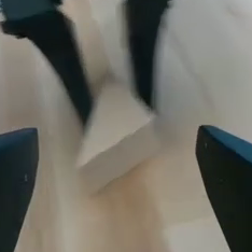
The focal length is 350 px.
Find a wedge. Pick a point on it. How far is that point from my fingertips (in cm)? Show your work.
Where the fingertips would meet: pixel (116, 143), depth ≈ 11.0 cm
Wedge: pixel (112, 149), depth ≈ 16.4 cm
Ahead = object depth − fingertip depth = 16.4 − 11.0 = 5.4 cm
Right of the fingertips ≈ 0.3 cm
Down from the fingertips ≈ 1.2 cm
Distance = √(ahead² + right² + down²) = √(5.4² + 0.3² + 1.2²) = 5.5 cm
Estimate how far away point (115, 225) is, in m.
0.158
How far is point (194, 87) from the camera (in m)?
0.198
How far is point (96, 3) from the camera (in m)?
0.264
